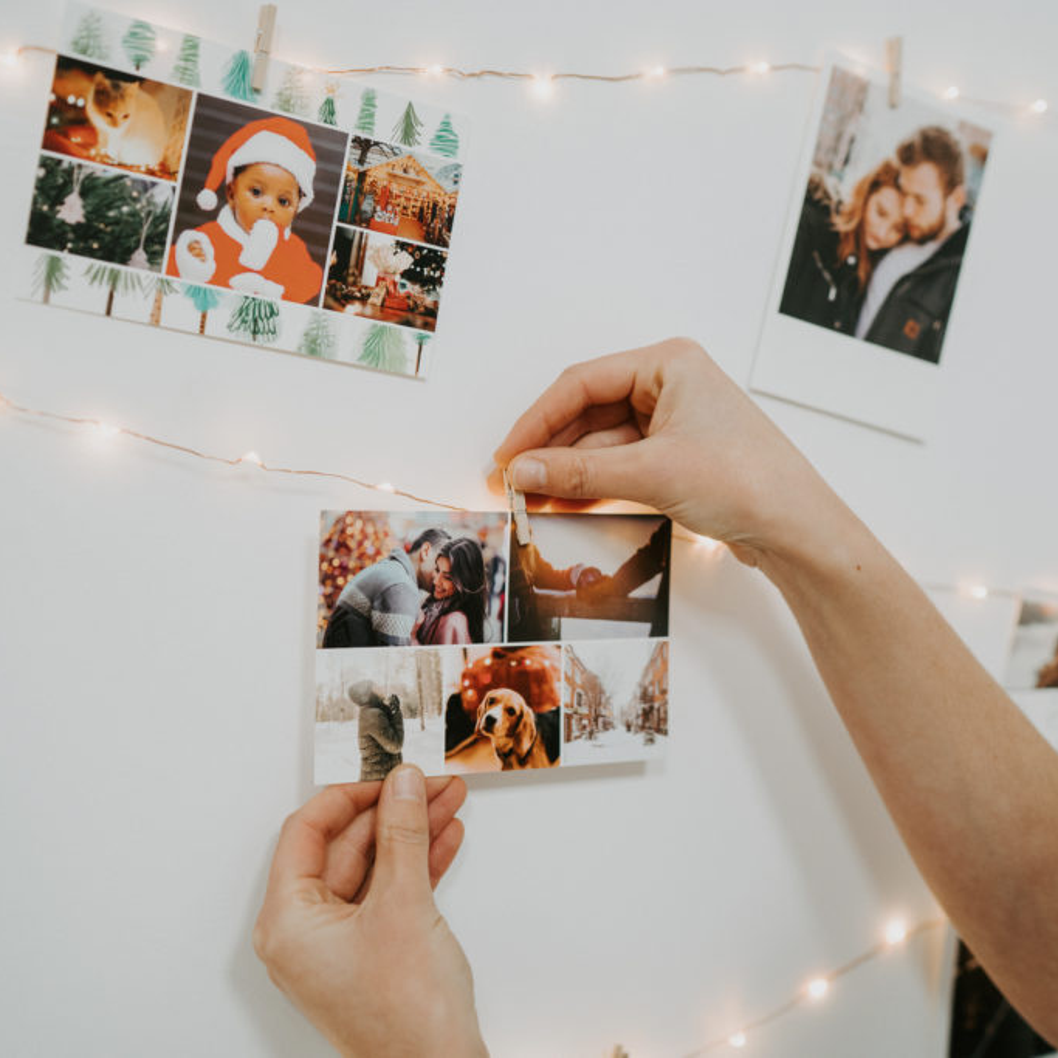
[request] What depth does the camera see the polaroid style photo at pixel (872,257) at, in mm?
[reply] The camera is separated from the polaroid style photo at pixel (872,257) by 444 mm.
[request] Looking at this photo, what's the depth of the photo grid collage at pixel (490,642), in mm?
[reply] Measured from the camera, the photo grid collage at pixel (490,642) is 381 mm away.
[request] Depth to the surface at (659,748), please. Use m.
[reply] The depth of the surface at (659,748) is 0.408 m.
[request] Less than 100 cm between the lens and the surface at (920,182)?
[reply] Yes
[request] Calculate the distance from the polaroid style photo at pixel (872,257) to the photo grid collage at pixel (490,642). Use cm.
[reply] The segment joining the polaroid style photo at pixel (872,257) and the photo grid collage at pixel (490,642) has a length of 25.2 cm.
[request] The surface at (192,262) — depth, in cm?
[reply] The camera is separated from the surface at (192,262) by 35.9 cm.
